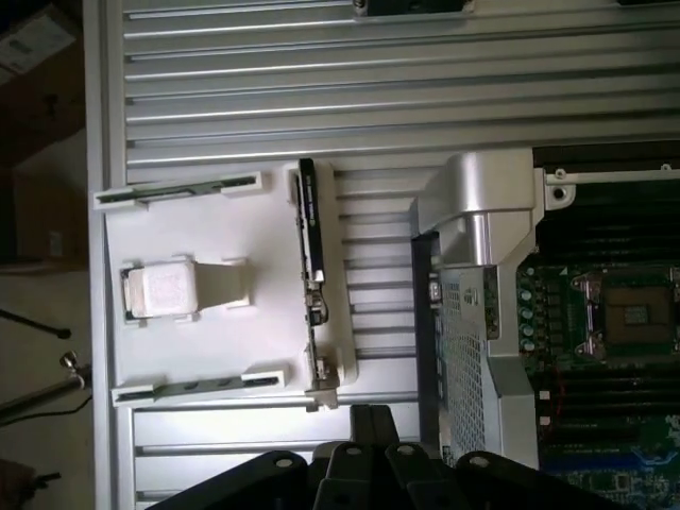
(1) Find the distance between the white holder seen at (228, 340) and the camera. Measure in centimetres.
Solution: 36.5 cm
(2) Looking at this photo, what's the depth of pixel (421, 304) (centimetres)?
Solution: 35.0 cm
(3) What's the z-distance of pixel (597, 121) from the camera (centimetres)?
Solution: 36.7 cm
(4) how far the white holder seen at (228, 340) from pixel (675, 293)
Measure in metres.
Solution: 0.376 m
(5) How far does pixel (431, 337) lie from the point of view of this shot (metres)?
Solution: 0.348 m
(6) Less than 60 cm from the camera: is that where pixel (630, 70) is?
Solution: yes
